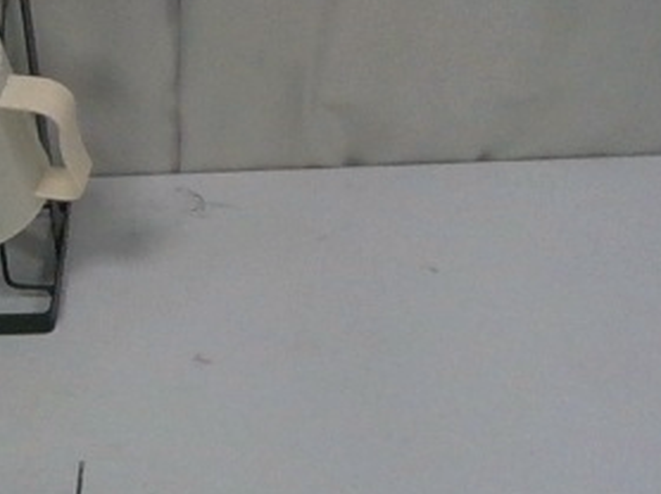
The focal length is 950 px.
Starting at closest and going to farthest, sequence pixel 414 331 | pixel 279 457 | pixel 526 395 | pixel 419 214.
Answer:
pixel 279 457 < pixel 526 395 < pixel 414 331 < pixel 419 214

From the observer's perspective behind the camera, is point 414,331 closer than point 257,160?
Yes

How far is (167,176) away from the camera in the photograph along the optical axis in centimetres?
61.3

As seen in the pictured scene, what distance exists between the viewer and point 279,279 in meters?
0.534

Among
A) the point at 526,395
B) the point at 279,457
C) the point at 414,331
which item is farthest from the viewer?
the point at 414,331

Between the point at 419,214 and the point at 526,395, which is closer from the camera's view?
the point at 526,395

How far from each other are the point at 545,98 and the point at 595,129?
0.047 meters

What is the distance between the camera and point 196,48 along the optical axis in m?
0.545

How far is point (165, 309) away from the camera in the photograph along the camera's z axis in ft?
1.657

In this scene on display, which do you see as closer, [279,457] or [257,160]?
[279,457]

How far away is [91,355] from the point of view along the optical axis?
1.546ft

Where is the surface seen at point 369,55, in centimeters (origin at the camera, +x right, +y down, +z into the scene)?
(2.3, -11.6, 57.3)

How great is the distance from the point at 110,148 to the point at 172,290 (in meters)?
0.123

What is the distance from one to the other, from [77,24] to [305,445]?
0.879 feet

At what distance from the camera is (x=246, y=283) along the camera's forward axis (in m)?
0.527

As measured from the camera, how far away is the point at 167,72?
558 millimetres

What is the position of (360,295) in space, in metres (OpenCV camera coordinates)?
(0.015, 0.026, 0.527)

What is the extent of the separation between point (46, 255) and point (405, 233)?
0.691ft

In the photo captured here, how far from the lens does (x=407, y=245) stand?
568 millimetres

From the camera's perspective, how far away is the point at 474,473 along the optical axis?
0.432m

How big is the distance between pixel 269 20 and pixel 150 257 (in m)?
0.154

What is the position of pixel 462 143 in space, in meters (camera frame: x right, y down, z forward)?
(0.085, -0.069, 0.637)

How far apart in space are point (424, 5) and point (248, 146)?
0.141 metres
